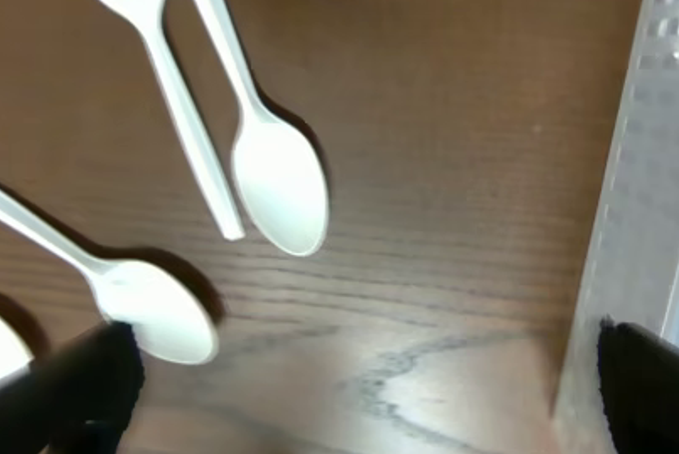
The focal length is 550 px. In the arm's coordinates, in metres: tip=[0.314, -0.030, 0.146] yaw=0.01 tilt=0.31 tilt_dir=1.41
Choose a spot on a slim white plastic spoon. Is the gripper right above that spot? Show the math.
Slim white plastic spoon: at (278, 172)
Going straight down, the gripper lands at: (341, 179)
Gap right in the picture ≈ -0.027 m
Gap up in the picture ≈ 0.005 m
Picture right, in the arm's axes = (cos(yaw), sin(yaw)) = (cos(0.01), sin(0.01)) = (1.000, 0.010)
Picture up, in the arm's axes = (-sin(yaw), cos(yaw)) = (-0.010, 1.000)
Move = gap right × picture right + gap up × picture up = -0.027 × (1.000, 0.010) + 0.005 × (-0.010, 1.000) = (-0.027, 0.005) m
New position = tip + move = (0.314, -0.030) + (-0.027, 0.005) = (0.287, -0.025) m
Length of the move = √((-0.027)² + 0.005²) = 0.027 m
Lined up (within 0.02 m)? 0.027 ≥ 0.02, so no
